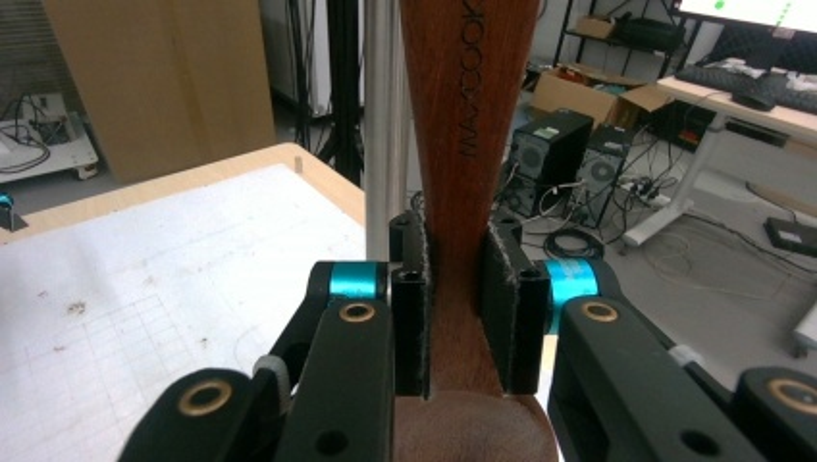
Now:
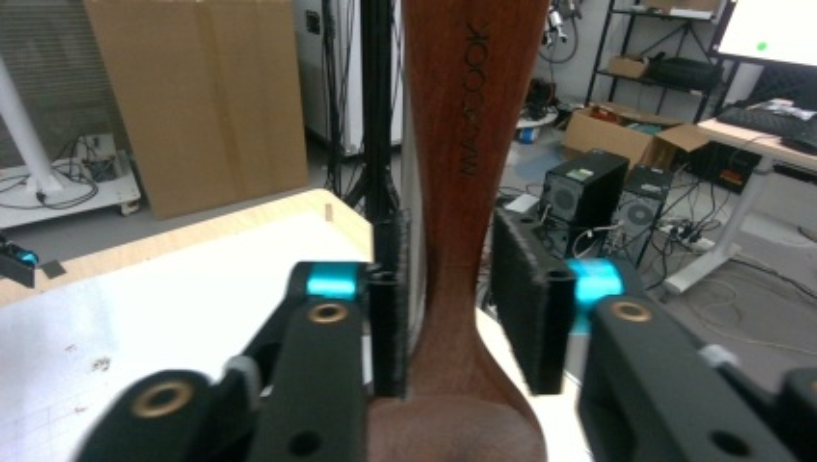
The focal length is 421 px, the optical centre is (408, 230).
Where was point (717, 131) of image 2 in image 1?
[676, 89]
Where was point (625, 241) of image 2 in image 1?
[588, 197]
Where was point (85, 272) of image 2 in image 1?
[49, 224]
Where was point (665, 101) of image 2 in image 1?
[630, 62]
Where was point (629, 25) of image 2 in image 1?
out of view
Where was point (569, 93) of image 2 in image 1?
[538, 54]
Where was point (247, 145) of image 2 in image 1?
[210, 105]
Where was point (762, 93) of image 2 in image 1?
[719, 52]
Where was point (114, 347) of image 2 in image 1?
[88, 293]
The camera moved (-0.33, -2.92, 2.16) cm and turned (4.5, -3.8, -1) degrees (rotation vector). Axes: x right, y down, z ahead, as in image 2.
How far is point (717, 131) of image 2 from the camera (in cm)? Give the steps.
In image 1: (676, 89)
Lens distortion: small
Without the rotation = (676, 89) rotated by (-4.5, 3.8, 1) degrees = (712, 124)
Shift in y = 124 - 131 = -7 px, too small to triangulate
Depth by eye ~ 122.4 cm
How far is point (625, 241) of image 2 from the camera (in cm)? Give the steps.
In image 1: (588, 197)
Lens distortion: small
Without the rotation = (588, 197) rotated by (-4.5, 3.8, 1) degrees = (622, 233)
Shift in y = 233 - 241 = -8 px, too small to triangulate
Depth by eye ~ 162.5 cm
